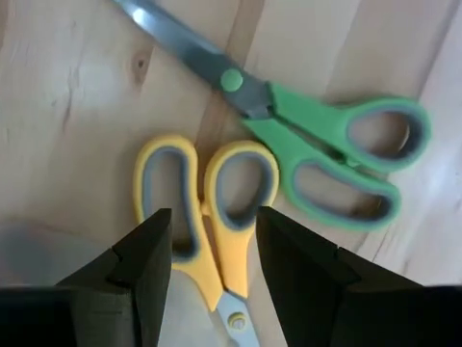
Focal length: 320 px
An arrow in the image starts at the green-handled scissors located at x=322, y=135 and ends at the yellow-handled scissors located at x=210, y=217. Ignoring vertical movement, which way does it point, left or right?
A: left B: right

A

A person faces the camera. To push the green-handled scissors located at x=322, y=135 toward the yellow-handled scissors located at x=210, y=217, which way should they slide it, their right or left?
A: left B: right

B

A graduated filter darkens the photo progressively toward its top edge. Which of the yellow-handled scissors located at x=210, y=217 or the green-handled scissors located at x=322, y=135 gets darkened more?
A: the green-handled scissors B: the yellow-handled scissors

A

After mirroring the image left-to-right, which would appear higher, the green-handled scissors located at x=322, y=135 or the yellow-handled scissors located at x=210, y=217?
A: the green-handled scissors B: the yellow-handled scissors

A

